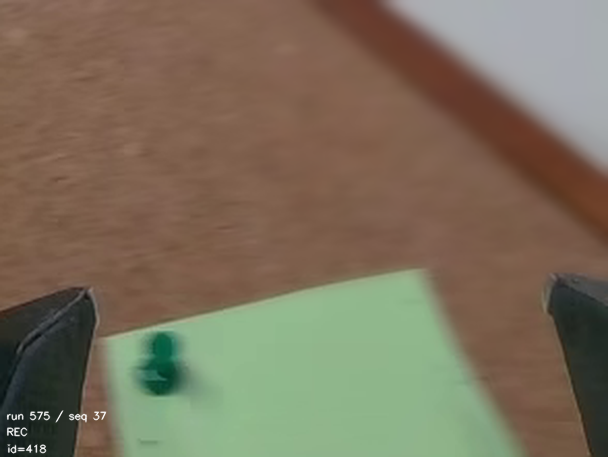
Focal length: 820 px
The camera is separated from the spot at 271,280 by 7 inches.
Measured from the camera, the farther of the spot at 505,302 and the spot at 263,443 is the spot at 505,302.
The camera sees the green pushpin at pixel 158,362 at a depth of 6 inches.
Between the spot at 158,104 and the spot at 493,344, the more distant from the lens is the spot at 158,104.
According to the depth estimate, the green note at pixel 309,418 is 6 inches from the camera.
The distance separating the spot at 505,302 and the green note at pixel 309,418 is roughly 2 inches.
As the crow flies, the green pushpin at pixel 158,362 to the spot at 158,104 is 3 inches.
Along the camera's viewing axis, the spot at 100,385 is 6 inches out.
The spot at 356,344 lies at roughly 7 inches from the camera.
